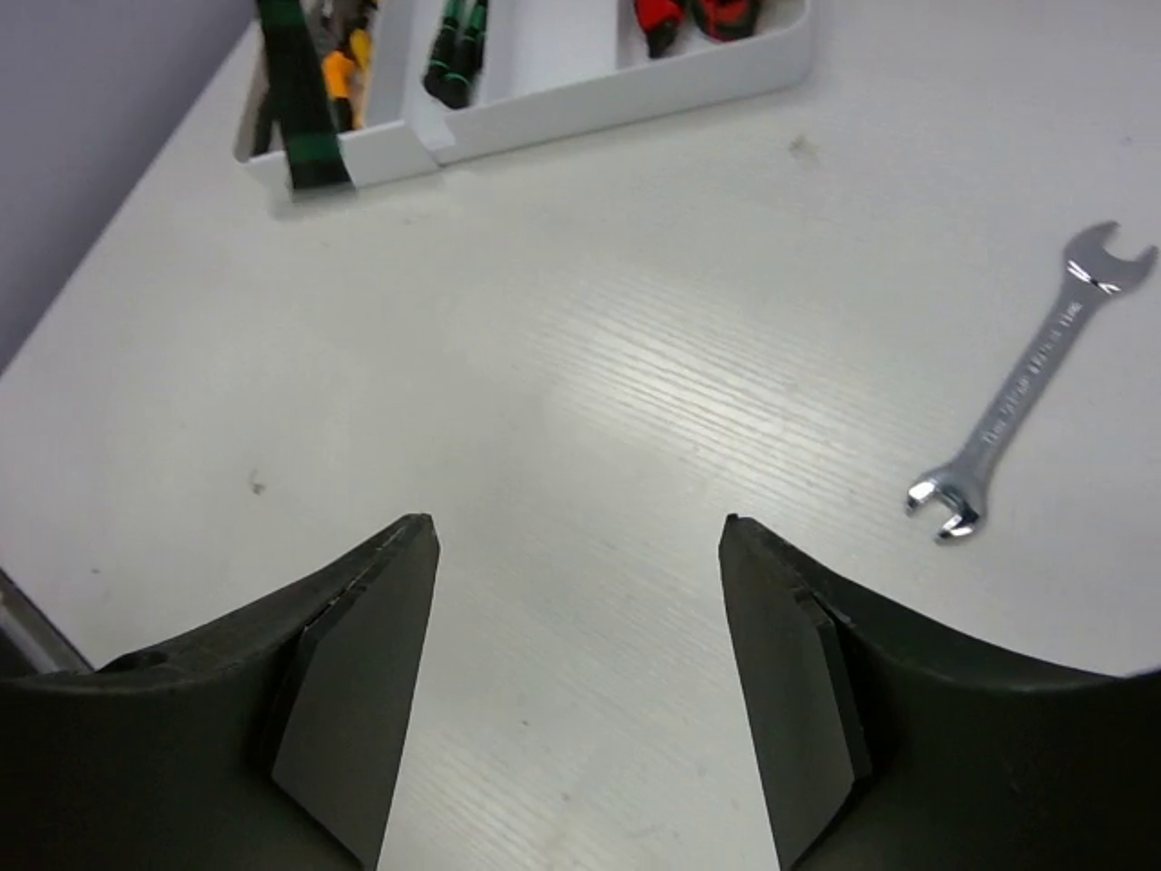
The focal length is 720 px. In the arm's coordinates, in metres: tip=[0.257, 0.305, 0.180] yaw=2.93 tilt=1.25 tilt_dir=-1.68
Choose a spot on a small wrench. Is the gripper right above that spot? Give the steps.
Small wrench: at (1098, 276)
Where the gripper would land: (715, 626)
Gap right in the image ≈ 0.173 m
Gap up in the image ≈ 0.134 m
Image right, in the arm's axes = (cos(yaw), sin(yaw)) = (cos(2.93), sin(2.93)) = (-0.978, 0.210)
Image up, in the arm's axes = (-sin(yaw), cos(yaw)) = (-0.210, -0.978)
Move = gap right × image right + gap up × image up = 0.173 × (-0.978, 0.210) + 0.134 × (-0.210, -0.978) = (-0.197, -0.095) m
Goal = tip + move = (0.257, 0.305) + (-0.197, -0.095) = (0.060, 0.210) m
Distance to move = √((-0.197)² + (-0.095)²) = 0.219 m
Lined up (within 0.02 m)? 0.219 ≥ 0.02, so no
